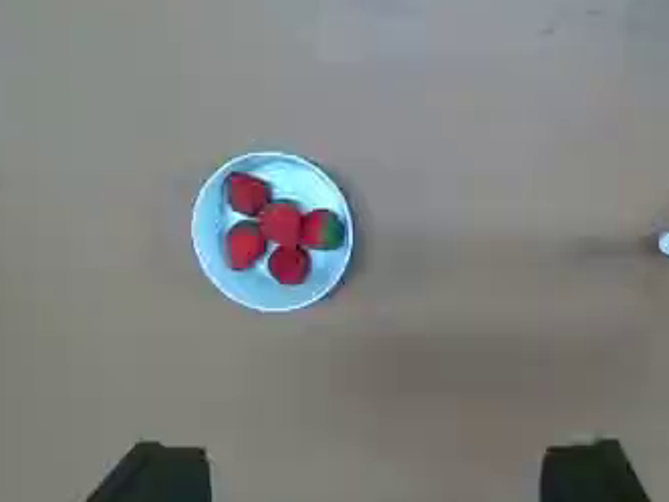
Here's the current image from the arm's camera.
The spot at <655, 494> is less than 34 cm from camera, true? (Y/N) -> N
camera to the blue bowl seen at <275, 230> distance pls
(Unit: centimetres) -> Approximately 58.9 cm.
Where along the depth axis is the spot at <228, 438>, counting from the camera in centimetres? -> Its depth is about 67.5 cm.
The spot at <577, 109> is how far from the camera in centimetres? -> Estimated at 57.3 cm.
From the viewpoint of this shot, is the spot at <220, 267> under 100 cm away? (Y/N) -> Y
Estimate the camera's range to the spot at <603, 404>. (Unit: centimetres) -> Depth: 61.6 cm.
